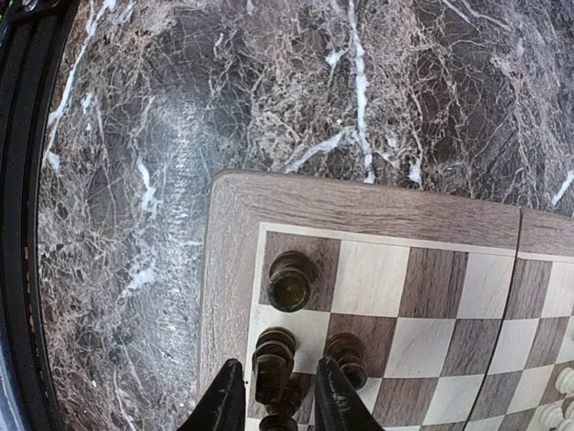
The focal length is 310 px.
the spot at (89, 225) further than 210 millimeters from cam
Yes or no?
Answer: no
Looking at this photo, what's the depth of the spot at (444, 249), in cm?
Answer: 11.7 centimeters from the camera.
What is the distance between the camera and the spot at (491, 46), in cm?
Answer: Estimated at 13.5 centimeters.
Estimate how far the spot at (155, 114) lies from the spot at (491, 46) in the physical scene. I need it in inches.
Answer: About 7.9 inches.
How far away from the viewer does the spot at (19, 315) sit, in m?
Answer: That's 0.159 meters.
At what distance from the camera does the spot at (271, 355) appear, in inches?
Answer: About 4.1 inches.
